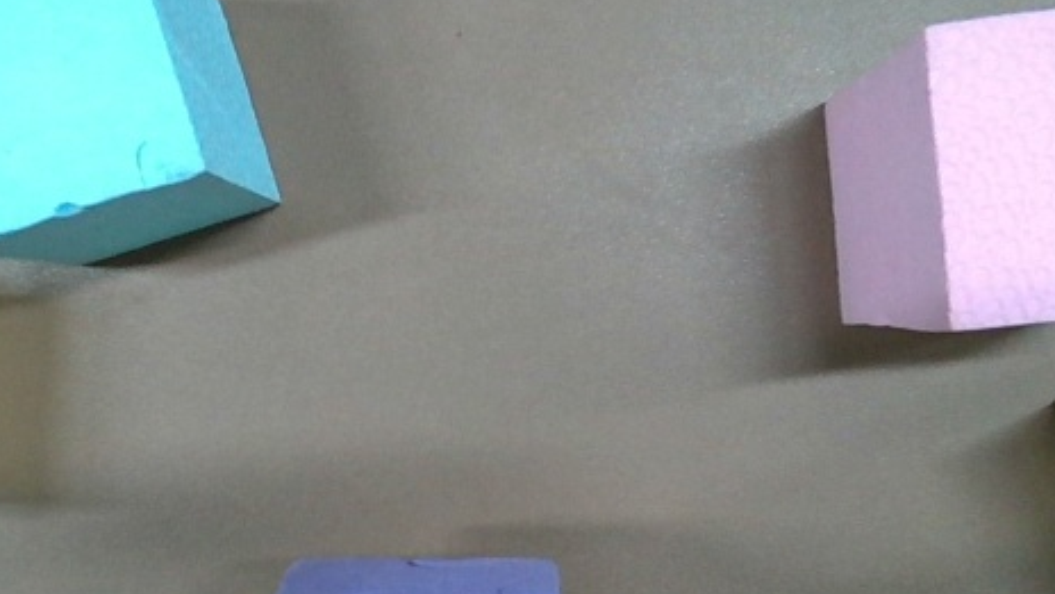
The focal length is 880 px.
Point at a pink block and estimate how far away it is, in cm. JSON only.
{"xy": [1006, 158], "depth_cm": 16.8}
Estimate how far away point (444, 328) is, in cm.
24.1
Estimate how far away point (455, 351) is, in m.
0.241
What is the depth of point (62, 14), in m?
0.184
